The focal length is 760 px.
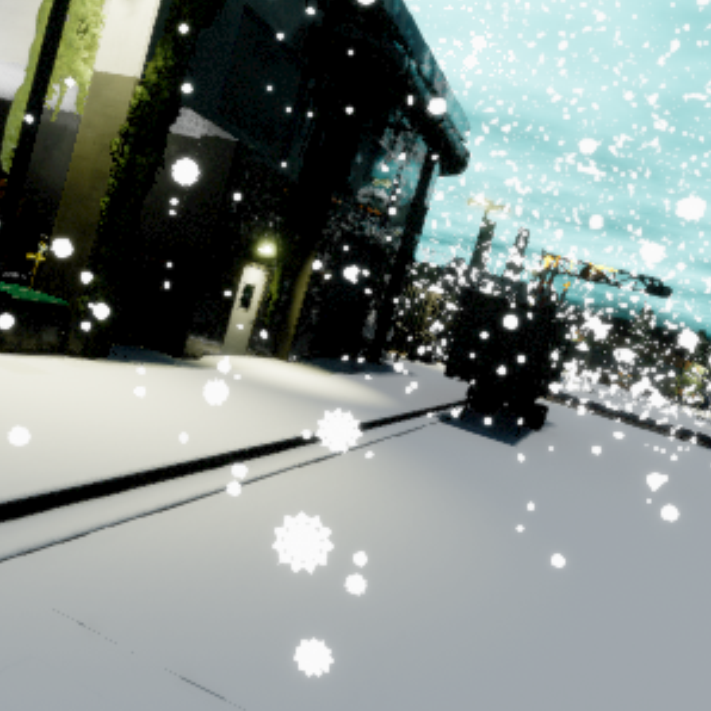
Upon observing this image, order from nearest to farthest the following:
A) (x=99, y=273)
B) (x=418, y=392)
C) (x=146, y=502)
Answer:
1. (x=146, y=502)
2. (x=99, y=273)
3. (x=418, y=392)

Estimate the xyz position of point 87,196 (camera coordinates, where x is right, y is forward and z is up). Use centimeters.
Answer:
(-466, 1266, 275)

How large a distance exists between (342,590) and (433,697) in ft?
5.32

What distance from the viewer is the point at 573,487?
650 inches

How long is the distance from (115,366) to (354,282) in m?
15.5

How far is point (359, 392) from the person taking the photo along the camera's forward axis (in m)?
20.0

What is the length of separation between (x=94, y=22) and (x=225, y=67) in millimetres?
3259

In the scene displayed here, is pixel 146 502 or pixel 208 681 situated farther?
pixel 146 502

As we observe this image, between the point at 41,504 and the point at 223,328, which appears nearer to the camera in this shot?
the point at 41,504

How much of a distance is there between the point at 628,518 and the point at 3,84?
1617 centimetres

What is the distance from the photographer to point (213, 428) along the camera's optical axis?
10.6 meters

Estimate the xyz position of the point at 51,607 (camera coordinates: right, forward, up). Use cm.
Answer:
(-204, 498, -167)

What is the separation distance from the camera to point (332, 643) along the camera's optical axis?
229 inches

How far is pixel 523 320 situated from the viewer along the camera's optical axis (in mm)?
20349

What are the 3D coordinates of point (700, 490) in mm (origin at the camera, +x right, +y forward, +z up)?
(9434, 22594, -3687)

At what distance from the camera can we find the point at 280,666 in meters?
5.23

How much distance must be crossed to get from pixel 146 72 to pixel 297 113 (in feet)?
24.5

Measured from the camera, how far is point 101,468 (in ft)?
23.5

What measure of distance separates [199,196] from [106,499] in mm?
10681

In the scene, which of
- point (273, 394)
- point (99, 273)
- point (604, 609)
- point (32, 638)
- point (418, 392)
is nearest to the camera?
point (32, 638)

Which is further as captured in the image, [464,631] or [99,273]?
[99,273]

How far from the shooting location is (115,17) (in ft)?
41.2

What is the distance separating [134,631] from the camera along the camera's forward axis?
5037mm
